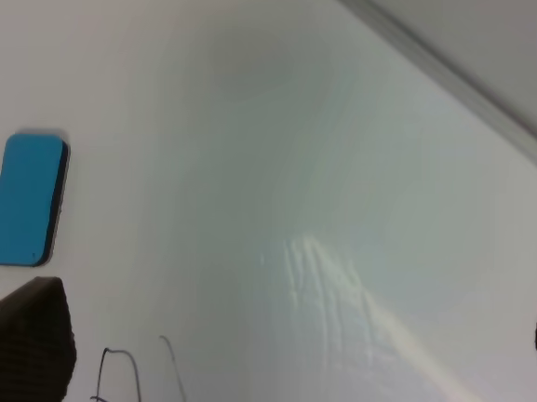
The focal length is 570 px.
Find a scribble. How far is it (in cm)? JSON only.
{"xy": [137, 368], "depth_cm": 43.3}
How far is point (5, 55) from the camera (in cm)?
53.5
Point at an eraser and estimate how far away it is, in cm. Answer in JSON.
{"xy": [33, 200], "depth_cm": 47.5}
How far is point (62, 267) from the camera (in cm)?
46.2
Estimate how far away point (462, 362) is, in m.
0.431
